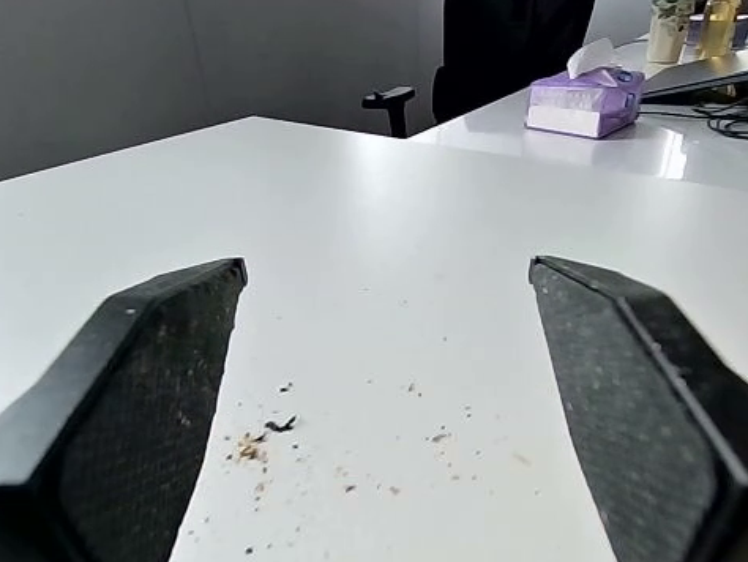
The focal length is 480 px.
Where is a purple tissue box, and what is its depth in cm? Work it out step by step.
Location: (595, 104)
Edge pixels: (529, 91), (638, 108)
Size in the image = √((638 - 529)² + (108 - 91)²) = 110 px
True size ≈ 12.9 cm
Distance from the camera = focal length × true size / size in the image = 480 × 12.9 / 110 = 56.3 cm
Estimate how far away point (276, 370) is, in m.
0.23
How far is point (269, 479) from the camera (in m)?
0.18
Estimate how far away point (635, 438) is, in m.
0.06
